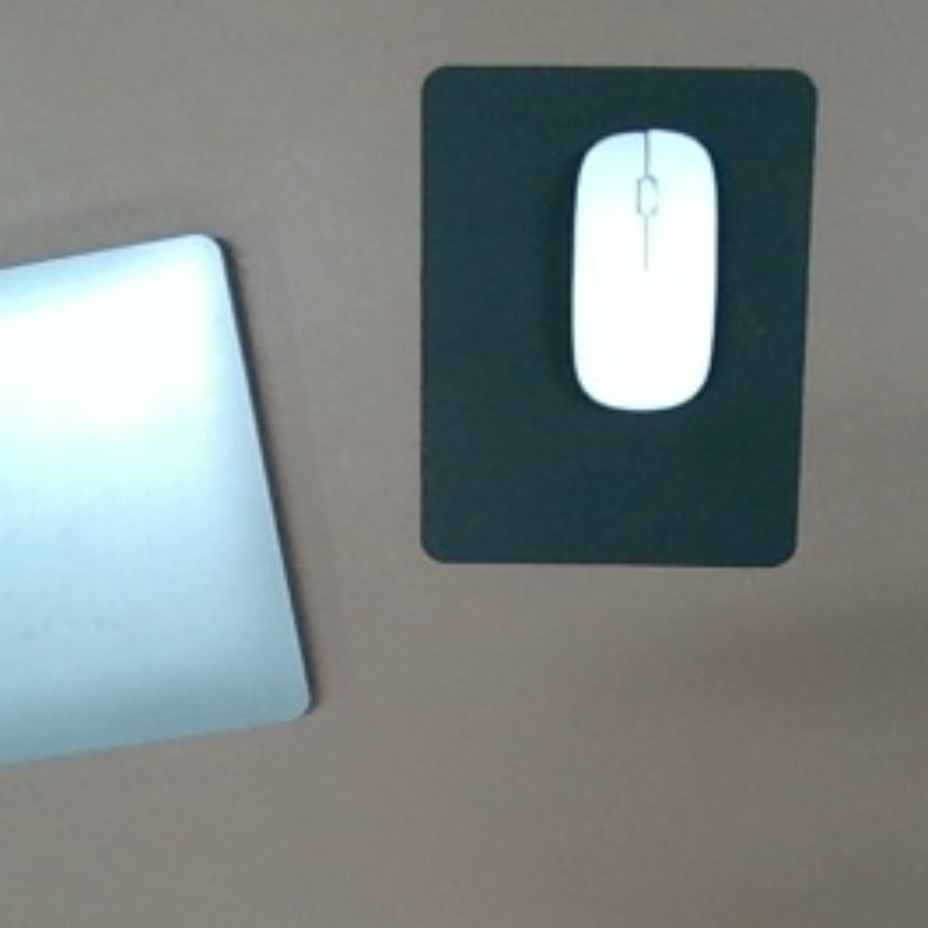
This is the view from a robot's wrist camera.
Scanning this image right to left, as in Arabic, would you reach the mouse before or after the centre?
before
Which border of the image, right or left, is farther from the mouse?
left
